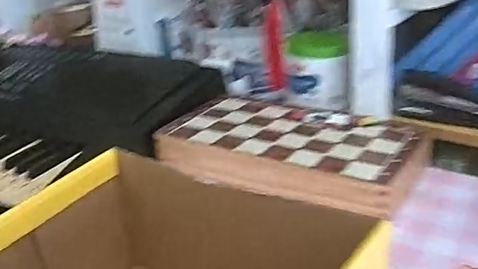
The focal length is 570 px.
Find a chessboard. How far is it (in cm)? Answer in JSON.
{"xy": [325, 157], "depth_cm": 58.7}
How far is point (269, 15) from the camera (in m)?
0.70
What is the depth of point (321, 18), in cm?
85.5
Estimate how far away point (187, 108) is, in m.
0.73
